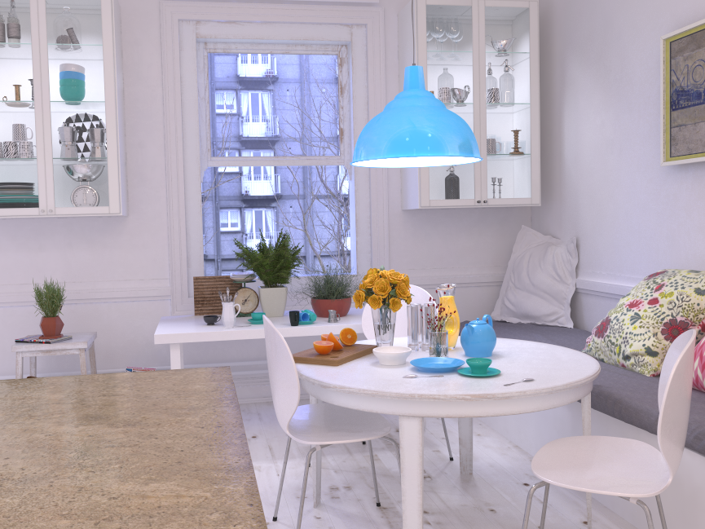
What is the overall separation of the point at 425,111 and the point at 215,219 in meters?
5.34

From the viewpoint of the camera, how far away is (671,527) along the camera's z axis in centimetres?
252

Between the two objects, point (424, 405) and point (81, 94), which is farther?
point (81, 94)

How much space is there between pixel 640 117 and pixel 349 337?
2.06m

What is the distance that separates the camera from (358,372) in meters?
2.56

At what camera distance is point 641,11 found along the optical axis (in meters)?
3.81

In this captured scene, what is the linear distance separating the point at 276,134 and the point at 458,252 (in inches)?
58.4

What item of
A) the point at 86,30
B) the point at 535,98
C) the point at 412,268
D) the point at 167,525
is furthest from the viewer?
the point at 412,268

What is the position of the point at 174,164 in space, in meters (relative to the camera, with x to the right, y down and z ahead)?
(-1.14, -0.64, 4.58)

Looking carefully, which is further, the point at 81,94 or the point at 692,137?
the point at 81,94

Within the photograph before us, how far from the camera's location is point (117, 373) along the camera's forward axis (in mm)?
1583

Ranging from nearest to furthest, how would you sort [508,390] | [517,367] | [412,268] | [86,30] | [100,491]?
[100,491] < [508,390] < [517,367] < [86,30] < [412,268]

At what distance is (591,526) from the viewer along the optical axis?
8.62 feet

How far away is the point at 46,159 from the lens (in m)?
4.05

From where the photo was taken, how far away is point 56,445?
1.07 meters

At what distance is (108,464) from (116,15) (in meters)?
3.82

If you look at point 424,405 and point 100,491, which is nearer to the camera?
point 100,491

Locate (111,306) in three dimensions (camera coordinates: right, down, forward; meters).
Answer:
(-1.53, 0.26, 4.55)

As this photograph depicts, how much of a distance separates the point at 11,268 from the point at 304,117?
6.92 ft

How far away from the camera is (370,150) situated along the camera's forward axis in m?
2.94

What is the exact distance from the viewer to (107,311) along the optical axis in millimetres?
4551

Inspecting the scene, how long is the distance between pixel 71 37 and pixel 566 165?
10.1 feet

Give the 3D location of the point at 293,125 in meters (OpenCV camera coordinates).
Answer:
(-0.40, -0.95, 4.89)
